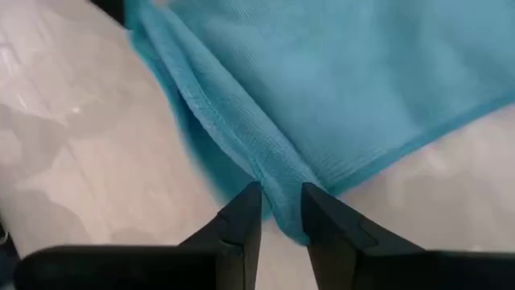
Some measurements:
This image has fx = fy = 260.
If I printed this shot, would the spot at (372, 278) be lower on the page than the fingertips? yes
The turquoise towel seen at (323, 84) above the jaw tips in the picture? yes
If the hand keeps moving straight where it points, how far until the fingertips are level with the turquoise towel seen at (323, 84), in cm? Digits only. 4.7
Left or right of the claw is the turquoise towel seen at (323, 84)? right
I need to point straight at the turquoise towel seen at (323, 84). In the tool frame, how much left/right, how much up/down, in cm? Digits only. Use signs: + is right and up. 2.4, 3.8
